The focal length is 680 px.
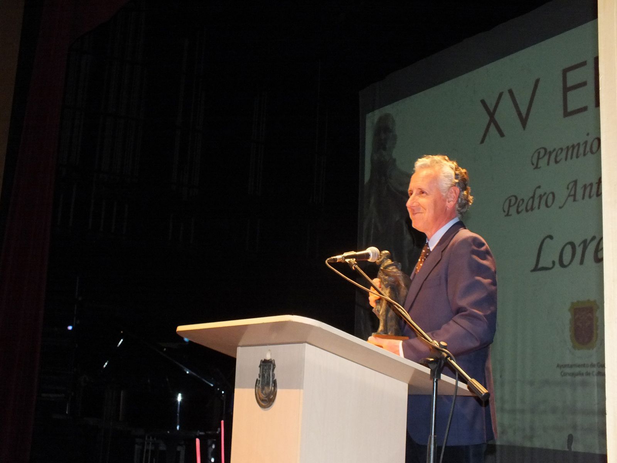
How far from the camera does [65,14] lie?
4.86 meters

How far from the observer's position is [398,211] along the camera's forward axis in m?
4.98

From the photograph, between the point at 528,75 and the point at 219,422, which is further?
the point at 219,422

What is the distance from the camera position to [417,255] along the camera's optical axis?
4844 mm

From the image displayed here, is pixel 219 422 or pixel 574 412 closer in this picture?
pixel 574 412

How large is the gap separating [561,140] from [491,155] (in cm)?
54

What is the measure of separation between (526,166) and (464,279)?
2.27 meters

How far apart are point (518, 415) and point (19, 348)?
3.27 m

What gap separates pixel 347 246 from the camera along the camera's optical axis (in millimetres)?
6594

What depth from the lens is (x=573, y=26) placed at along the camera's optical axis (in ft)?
12.5

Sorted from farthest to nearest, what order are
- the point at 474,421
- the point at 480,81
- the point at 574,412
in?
the point at 480,81, the point at 574,412, the point at 474,421

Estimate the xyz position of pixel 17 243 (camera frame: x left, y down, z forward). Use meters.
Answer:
(1.99, 0.08, 4.64)

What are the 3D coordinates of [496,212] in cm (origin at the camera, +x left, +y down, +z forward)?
(-117, -12, 423)

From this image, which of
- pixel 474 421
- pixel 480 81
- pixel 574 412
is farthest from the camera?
pixel 480 81

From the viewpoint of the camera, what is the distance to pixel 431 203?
233 centimetres

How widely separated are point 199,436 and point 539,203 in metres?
2.78

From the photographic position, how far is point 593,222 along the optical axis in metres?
3.61

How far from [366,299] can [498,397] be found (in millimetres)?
1202

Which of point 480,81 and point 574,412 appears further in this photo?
point 480,81

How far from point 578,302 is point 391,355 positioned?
7.87 feet

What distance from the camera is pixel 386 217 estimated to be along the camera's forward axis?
5.06 m

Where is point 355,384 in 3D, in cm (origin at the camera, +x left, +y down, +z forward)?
(-12, 37, 165)

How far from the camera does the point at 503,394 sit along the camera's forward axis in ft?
13.2
